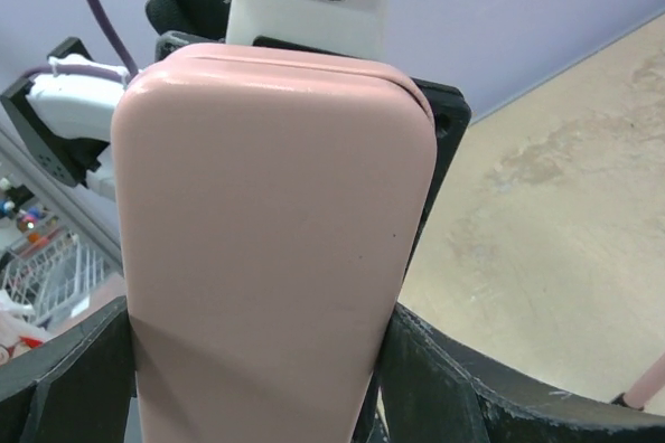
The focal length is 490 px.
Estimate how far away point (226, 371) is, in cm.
13.5
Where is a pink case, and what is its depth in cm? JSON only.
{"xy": [274, 145], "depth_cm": 10.2}
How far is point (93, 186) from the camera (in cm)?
51.4
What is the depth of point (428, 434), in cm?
10.2
